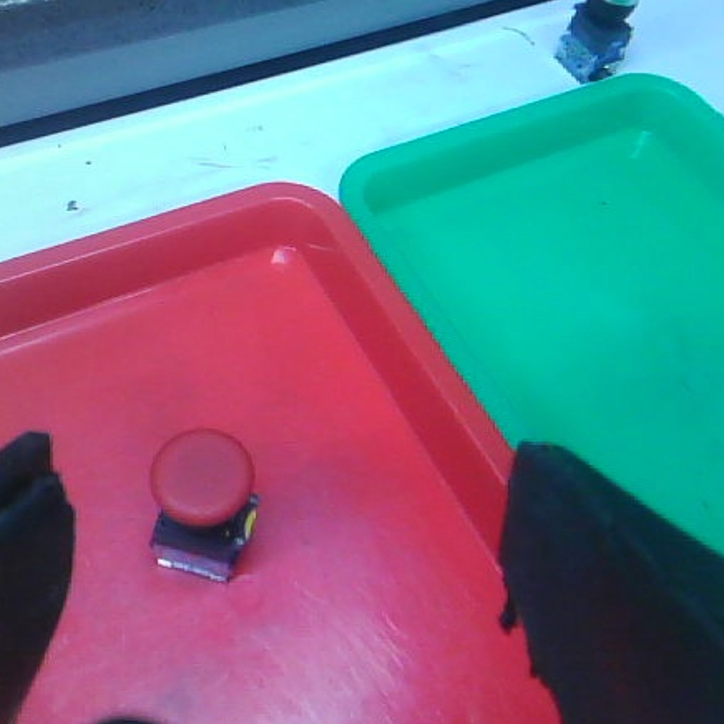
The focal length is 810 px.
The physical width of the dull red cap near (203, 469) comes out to 3.7 centimeters.
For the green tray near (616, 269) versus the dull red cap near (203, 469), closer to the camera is the dull red cap.
